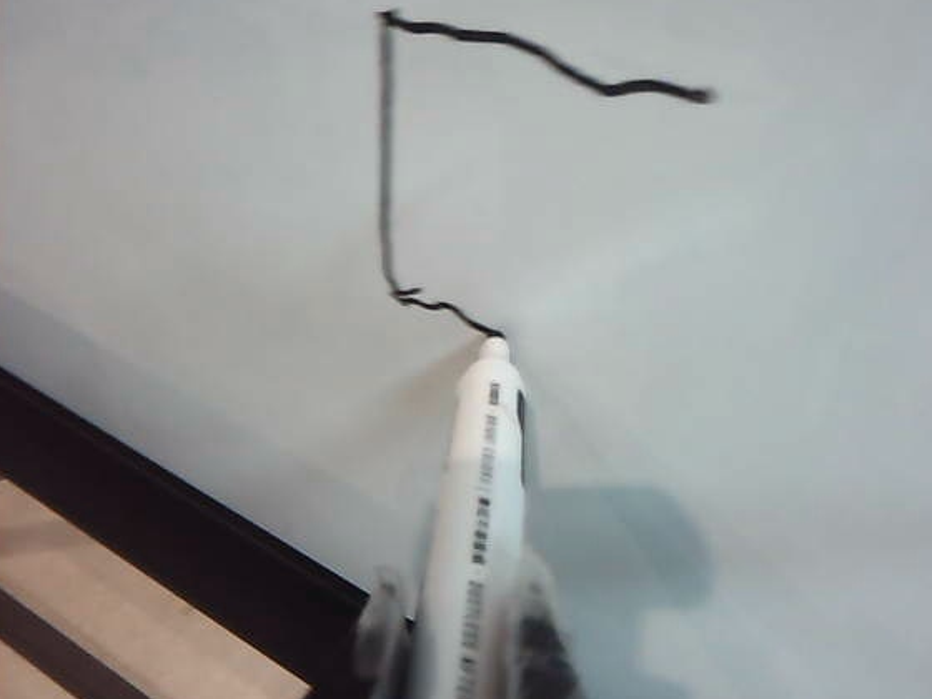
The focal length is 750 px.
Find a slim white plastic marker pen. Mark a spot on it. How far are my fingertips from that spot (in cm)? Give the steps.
Where the fingertips would meet: at (458, 601), depth ~ 9.6 cm
Slim white plastic marker pen: at (476, 546), depth ~ 10.6 cm
Forward = object depth - fingertip depth = 10.6 - 9.6 = 1.0 cm
Right of the fingertips ~ 0.2 cm
Down from the fingertips ~ -0.4 cm
Total distance = sqrt(forward**2 + right**2 + down**2) = sqrt(1.0**2 + 0.2**2 + (-0.4)**2) = 1.1 cm
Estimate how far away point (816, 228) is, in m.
0.131
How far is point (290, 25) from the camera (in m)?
0.169
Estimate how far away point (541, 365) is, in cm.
18.2
